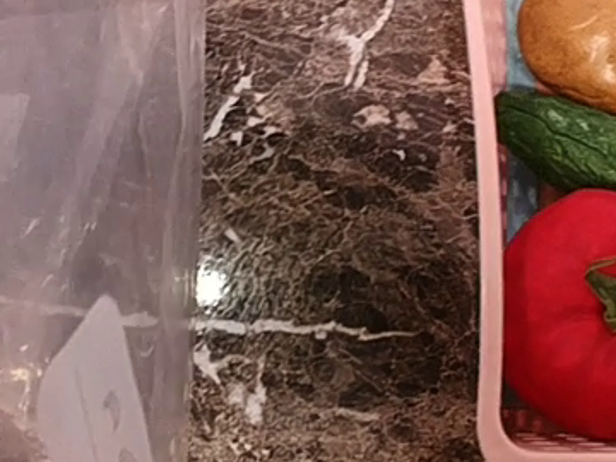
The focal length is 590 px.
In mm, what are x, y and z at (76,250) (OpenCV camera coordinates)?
(-112, 9, 269)

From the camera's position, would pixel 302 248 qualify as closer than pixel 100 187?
Yes

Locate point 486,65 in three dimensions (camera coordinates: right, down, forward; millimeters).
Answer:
(54, -49, 165)

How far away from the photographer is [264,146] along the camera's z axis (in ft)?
0.875

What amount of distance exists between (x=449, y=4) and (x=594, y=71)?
97 mm

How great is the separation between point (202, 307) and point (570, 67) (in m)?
0.180

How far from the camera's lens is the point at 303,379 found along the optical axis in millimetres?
230

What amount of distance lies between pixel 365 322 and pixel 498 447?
10.5 centimetres

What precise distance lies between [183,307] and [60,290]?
6.6 cm

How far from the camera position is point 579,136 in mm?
202

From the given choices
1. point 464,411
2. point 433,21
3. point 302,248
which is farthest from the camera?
point 433,21

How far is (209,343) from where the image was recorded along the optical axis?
0.242 meters

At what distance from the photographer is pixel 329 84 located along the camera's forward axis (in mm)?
271

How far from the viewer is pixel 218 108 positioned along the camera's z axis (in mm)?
279

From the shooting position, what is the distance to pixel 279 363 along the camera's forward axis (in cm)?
23.4

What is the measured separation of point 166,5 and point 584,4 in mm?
220

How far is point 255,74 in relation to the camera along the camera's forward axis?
28.1 cm

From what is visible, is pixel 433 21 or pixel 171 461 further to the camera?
pixel 433 21

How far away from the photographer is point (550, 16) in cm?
20.7

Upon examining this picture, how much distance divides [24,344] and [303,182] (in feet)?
0.511

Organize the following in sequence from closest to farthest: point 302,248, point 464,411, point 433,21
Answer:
point 464,411 → point 302,248 → point 433,21

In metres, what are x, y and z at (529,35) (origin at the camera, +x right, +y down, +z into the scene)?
(0.090, -0.078, 0.216)
